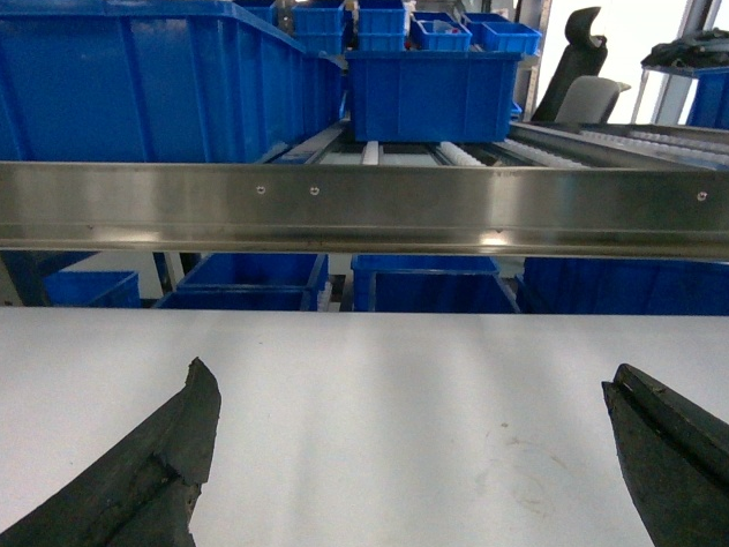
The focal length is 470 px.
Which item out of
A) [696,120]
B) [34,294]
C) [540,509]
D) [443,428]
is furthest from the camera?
[696,120]

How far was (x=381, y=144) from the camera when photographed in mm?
987

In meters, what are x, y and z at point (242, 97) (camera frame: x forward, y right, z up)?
(0.502, -0.129, 0.187)

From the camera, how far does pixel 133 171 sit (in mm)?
490

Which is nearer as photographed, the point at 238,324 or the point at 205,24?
the point at 205,24

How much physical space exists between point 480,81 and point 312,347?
2.192ft

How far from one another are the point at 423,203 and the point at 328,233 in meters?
0.111

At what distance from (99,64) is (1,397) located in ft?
1.129

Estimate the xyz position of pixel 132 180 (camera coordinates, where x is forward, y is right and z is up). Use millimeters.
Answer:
(495, -242, 97)

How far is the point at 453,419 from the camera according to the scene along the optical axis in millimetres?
431

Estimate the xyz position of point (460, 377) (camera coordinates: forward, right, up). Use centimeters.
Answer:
(48.3, 10.1, -10.9)

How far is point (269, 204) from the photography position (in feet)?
1.672

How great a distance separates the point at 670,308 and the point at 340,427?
730mm

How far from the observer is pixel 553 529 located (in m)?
0.336

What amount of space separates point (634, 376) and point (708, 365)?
53.2cm

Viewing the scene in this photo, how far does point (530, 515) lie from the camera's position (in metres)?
0.345

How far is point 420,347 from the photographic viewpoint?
52.7 cm

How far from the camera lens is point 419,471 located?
38.2 cm

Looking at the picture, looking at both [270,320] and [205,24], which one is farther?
[270,320]

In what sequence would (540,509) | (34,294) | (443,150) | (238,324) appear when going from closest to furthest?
(540,509)
(238,324)
(34,294)
(443,150)

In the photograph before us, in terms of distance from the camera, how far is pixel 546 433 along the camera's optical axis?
41.6cm

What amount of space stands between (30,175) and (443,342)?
47.6 centimetres

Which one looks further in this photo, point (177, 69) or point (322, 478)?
point (177, 69)
